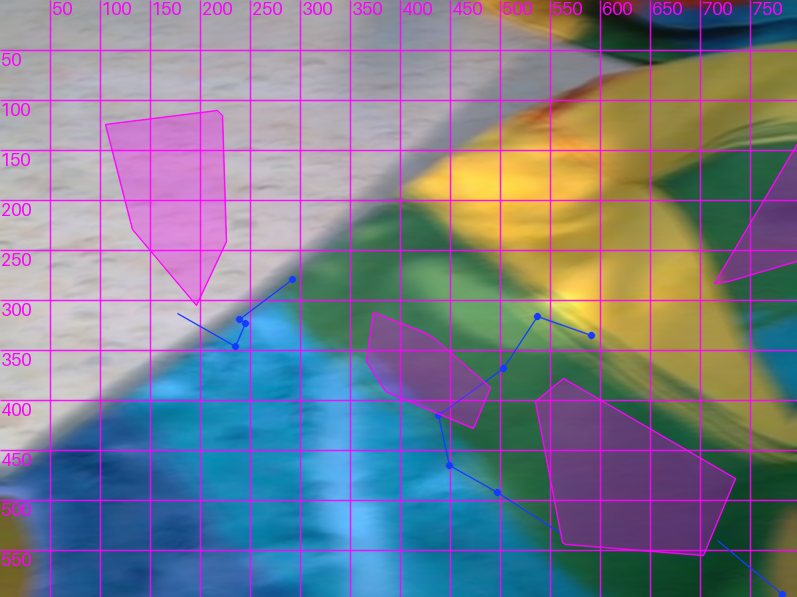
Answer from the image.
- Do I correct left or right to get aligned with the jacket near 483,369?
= right
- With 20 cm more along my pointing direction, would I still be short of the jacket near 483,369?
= No
